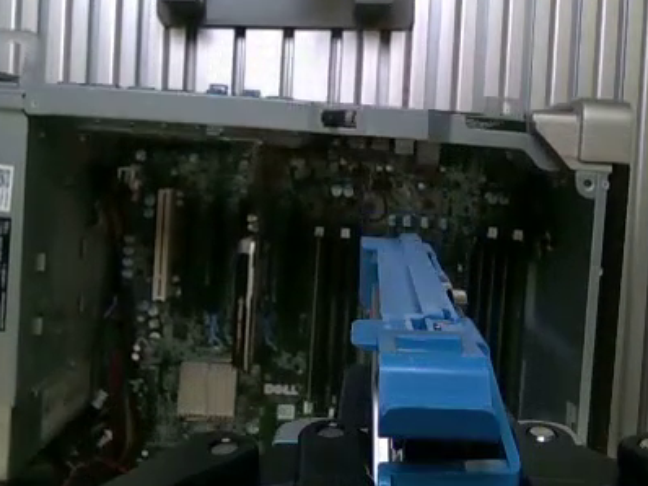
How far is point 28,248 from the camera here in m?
0.374

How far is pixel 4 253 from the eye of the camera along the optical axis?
36.7cm

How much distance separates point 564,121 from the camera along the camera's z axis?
0.354 meters

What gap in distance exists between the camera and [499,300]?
1.678 ft

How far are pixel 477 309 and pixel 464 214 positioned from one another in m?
0.077

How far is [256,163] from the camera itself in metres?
0.503

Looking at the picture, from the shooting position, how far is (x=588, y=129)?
0.351m

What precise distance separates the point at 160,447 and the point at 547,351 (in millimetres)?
312

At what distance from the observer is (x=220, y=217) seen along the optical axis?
0.507 metres

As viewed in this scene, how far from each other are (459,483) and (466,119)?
0.298 meters

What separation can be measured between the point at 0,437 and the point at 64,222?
0.130 m

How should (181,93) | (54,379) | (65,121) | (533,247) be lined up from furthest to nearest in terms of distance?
(533,247), (54,379), (65,121), (181,93)

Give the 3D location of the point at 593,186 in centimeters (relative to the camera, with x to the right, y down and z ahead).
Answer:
(15.5, -3.2, 35.5)

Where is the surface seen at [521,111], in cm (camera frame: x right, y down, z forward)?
(16.6, -11.0, 51.8)

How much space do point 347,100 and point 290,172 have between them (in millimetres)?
78

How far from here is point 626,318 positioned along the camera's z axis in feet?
1.770

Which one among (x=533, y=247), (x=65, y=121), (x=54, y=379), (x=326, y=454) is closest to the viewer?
(x=326, y=454)

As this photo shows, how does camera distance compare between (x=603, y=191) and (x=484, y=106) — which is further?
(x=484, y=106)

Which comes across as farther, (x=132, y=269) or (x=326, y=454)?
(x=132, y=269)

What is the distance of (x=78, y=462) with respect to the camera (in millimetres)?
475

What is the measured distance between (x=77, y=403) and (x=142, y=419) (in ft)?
0.211

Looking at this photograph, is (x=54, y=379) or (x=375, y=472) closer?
(x=375, y=472)

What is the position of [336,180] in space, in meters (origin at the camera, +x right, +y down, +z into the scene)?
(0.010, -0.050, 0.502)
